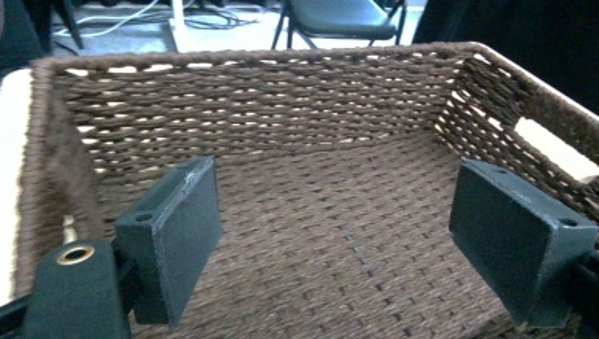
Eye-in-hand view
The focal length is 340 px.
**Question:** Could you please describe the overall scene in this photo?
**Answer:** The camera looks down into a woven basket that appears to have nothing in it, with the two dark jaws of a gripper reaching in from the left and right. Behind the basket, part of a chair, some cables on the floor and dark fabric-like areas can be seen.

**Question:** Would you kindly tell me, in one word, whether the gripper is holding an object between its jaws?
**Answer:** No

**Question:** Which is the closer of the two, the spot at column 355, row 136 or the point located at column 349, row 239?
**Answer:** point located at column 349, row 239

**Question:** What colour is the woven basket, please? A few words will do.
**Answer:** Dark brown

